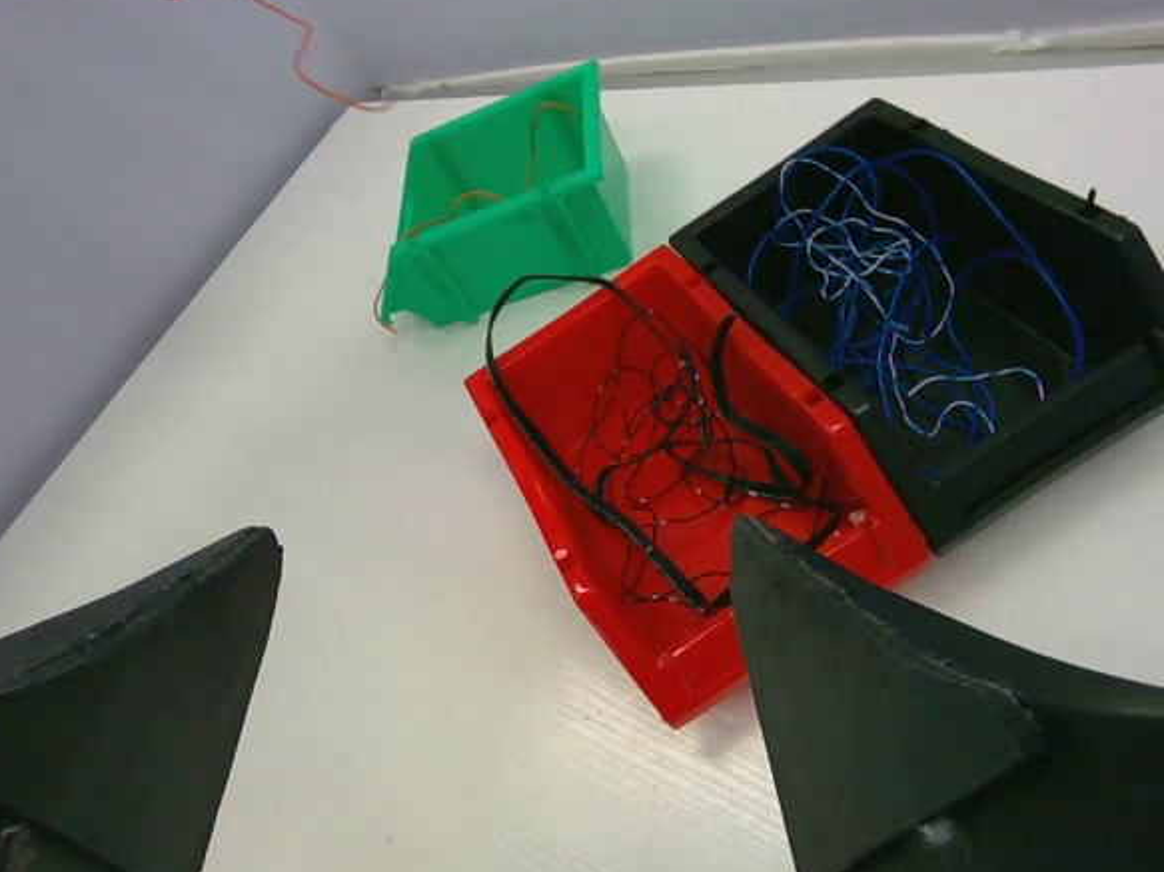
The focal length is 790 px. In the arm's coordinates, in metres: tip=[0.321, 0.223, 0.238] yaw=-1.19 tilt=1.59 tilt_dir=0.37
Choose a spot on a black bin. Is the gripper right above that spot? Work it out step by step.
Black bin: pixel (957, 483)
Going straight down, the gripper lands at: (766, 825)
Offset right in the image ~ 0.101 m
Offset up in the image ~ 0.094 m
Image right, in the arm's axes = (cos(yaw), sin(yaw)) = (cos(-1.19), sin(-1.19)) = (0.372, -0.928)
Image up, in the arm's axes = (-sin(yaw), cos(yaw)) = (0.928, 0.372)
Move = offset right * image right + offset up * image up = 0.101 * (0.372, -0.928) + 0.094 * (0.928, 0.372) = (0.125, -0.059) m
Goal = tip + move = (0.321, 0.223) + (0.125, -0.059) = (0.446, 0.164) m
Distance to move = sqrt(0.125**2 + (-0.059)**2) = 0.138 m
Lined up (within 0.02 m)? 0.138 >= 0.02, so no
